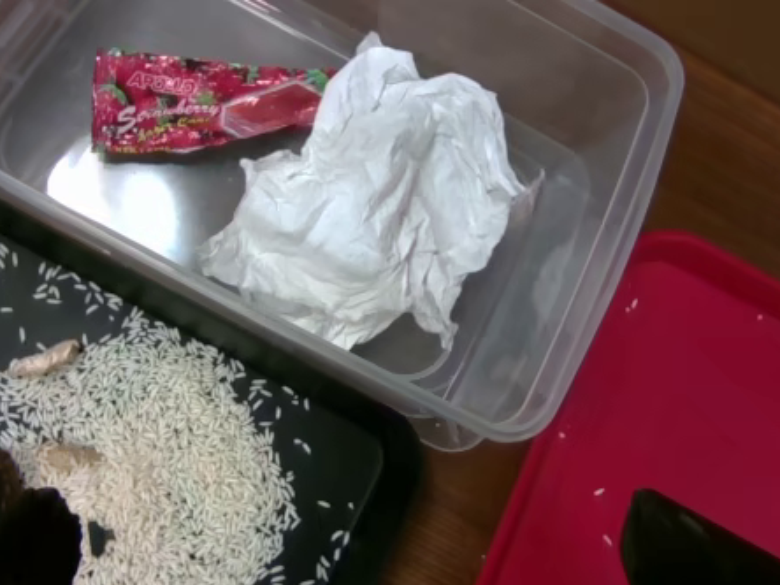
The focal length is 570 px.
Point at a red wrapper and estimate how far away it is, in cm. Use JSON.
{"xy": [176, 104], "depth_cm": 30.2}
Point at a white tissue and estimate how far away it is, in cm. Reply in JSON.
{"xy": [368, 225], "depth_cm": 26.7}
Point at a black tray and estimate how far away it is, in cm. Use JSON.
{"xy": [359, 473], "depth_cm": 28.6}
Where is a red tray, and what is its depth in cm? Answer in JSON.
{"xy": [738, 406], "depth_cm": 32.0}
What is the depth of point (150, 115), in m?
0.297
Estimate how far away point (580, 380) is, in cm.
31.1
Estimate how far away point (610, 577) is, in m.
0.291
